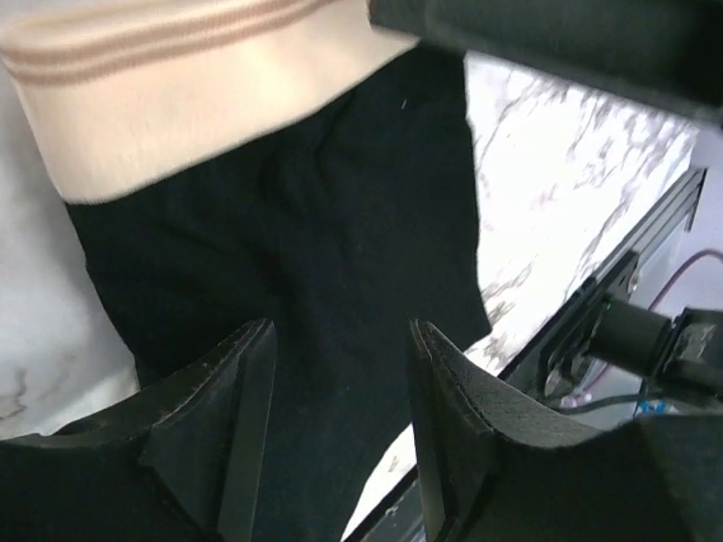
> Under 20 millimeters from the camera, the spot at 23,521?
No
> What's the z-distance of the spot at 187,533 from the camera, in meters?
0.075 meters, roughly.
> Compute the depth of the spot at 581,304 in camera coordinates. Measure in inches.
Looks like 17.8 inches.
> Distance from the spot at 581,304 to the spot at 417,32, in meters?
I get 0.402 meters.
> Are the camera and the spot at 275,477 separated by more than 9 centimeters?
Yes
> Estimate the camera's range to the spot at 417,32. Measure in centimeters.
10.7 centimeters.
